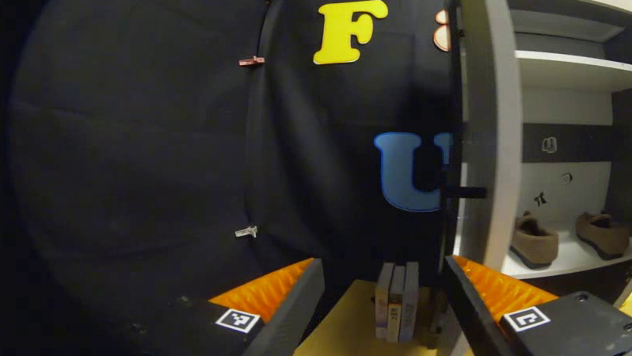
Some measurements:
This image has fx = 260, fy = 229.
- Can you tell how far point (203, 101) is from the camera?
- 29.1 inches
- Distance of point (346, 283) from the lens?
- 39.8 inches
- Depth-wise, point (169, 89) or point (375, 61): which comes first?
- point (169, 89)
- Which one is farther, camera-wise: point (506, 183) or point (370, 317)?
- point (370, 317)
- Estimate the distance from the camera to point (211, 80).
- 29.6 inches
